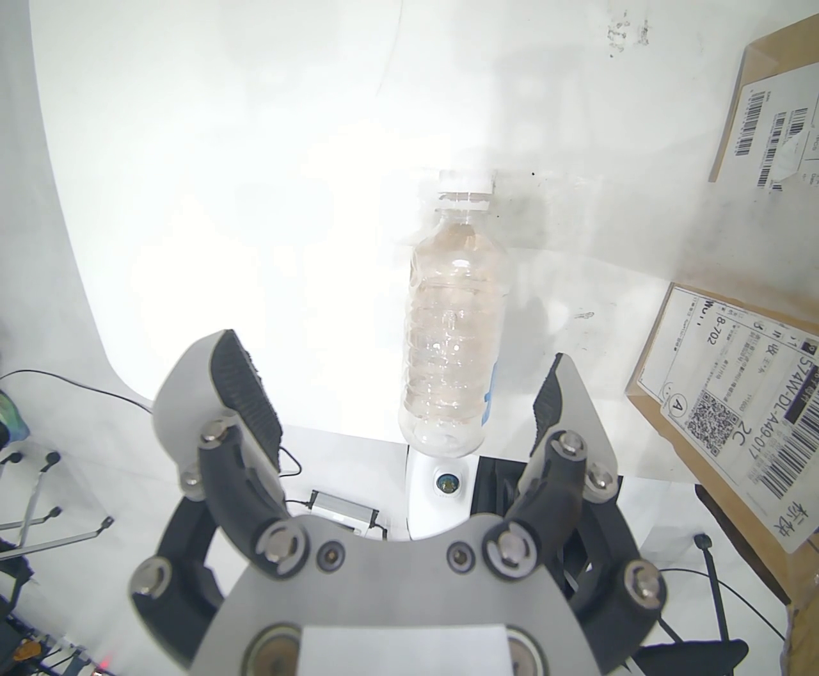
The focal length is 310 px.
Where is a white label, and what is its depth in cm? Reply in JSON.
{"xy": [732, 376], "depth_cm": 15.6}
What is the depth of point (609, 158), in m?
0.177
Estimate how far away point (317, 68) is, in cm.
17.7
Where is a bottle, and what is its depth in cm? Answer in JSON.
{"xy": [459, 273], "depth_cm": 17.1}
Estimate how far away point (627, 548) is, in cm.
7.0
